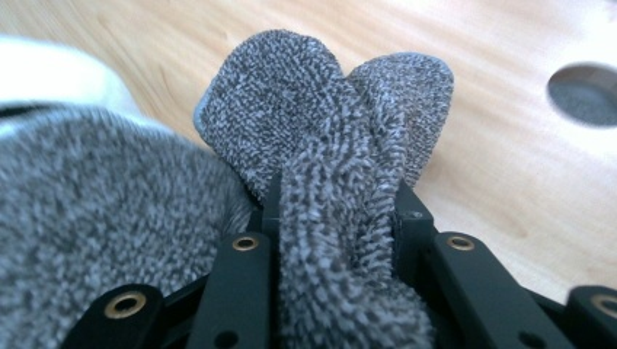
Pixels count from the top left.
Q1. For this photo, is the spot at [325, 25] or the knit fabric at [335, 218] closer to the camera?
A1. The knit fabric at [335, 218] is the nearer one.

